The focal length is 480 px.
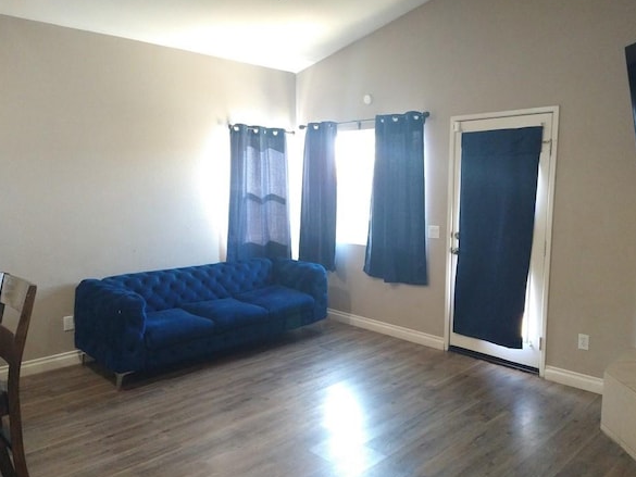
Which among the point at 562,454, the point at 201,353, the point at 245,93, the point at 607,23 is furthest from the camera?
the point at 245,93

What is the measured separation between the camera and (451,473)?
2.51 meters

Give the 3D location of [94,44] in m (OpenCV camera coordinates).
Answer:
(-1.82, -1.58, 3.98)

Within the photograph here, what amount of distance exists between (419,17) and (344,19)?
69 cm

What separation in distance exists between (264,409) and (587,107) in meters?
3.07

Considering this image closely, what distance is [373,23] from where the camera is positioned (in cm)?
457

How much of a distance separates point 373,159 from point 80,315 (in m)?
2.99

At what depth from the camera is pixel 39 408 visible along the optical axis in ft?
10.6

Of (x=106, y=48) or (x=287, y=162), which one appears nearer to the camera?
(x=106, y=48)

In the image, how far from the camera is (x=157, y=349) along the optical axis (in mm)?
3635

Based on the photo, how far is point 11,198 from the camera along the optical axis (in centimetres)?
361

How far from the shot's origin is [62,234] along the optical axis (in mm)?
3881

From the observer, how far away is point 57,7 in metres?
3.48

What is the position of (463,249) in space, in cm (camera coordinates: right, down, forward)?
(126, 9, 416)

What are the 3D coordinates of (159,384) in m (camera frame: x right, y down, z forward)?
(-1.20, 1.10, 3.66)

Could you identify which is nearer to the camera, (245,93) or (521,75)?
(521,75)

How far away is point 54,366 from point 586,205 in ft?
14.0

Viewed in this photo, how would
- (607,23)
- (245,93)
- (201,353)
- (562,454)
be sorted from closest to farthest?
1. (562,454)
2. (607,23)
3. (201,353)
4. (245,93)

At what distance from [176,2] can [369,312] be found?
10.8 feet

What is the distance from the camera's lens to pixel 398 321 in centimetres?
478

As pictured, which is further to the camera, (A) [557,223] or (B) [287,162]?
(B) [287,162]

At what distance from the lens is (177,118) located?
15.0 feet

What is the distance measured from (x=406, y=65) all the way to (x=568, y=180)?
1846 mm
